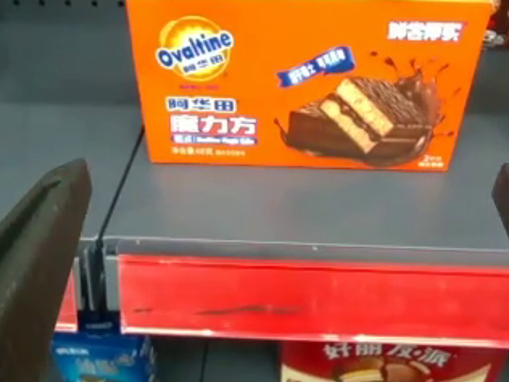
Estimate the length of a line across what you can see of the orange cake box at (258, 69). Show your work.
Real size ≈ 16.5 cm
Edge pixels: (136, 67), (473, 73)
Apparent size = √((473 - 136)² + (73 - 67)²) = 337 px
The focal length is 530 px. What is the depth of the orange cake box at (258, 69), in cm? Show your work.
Distance = focal length · real size / apparent size = 530 · 16.5 / 337 = 25.9 cm
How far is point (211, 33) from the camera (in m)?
0.25
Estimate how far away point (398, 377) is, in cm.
61.4
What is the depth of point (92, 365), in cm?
54.5
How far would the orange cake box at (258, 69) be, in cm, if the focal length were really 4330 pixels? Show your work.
Distance = focal length · real size / apparent size = 4330 · 16.5 / 337 = 212.0 cm
